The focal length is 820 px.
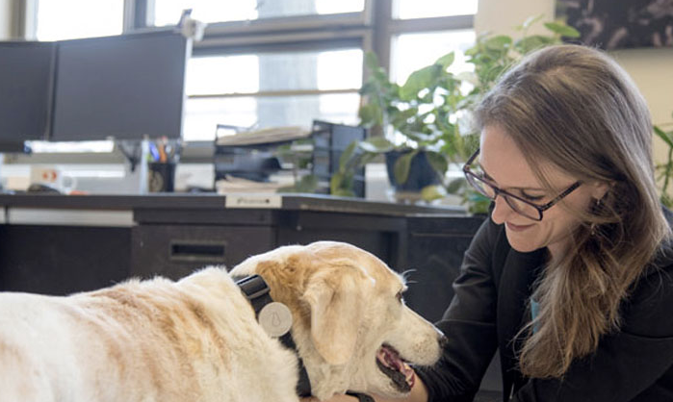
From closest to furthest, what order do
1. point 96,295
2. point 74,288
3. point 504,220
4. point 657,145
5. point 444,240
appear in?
point 96,295, point 504,220, point 444,240, point 657,145, point 74,288

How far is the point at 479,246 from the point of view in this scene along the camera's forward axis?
170cm

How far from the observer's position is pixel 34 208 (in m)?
2.55

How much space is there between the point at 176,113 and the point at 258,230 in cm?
99

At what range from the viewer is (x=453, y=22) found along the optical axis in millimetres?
3526

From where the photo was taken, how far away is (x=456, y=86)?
2.63 m

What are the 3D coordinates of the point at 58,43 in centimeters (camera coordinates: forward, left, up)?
(325, 109, 62)

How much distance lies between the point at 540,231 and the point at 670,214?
30 cm

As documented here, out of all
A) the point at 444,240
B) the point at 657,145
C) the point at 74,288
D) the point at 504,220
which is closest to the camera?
the point at 504,220

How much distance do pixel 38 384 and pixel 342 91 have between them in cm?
296

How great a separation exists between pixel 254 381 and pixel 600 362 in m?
0.57

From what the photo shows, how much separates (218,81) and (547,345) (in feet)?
9.83

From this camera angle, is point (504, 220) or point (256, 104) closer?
point (504, 220)

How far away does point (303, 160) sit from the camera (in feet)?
9.17

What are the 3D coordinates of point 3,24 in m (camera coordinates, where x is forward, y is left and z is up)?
(4.50, 1.79, 0.95)

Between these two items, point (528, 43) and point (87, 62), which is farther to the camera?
point (87, 62)

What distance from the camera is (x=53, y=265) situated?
3533mm

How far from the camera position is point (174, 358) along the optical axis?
1087 millimetres

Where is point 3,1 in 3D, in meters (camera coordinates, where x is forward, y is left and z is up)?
(4.49, 1.79, 1.08)

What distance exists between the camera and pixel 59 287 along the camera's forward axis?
351 centimetres

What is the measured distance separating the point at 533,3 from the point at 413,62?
2.62 feet

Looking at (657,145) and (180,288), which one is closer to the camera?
(180,288)

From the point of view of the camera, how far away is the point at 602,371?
4.32 ft
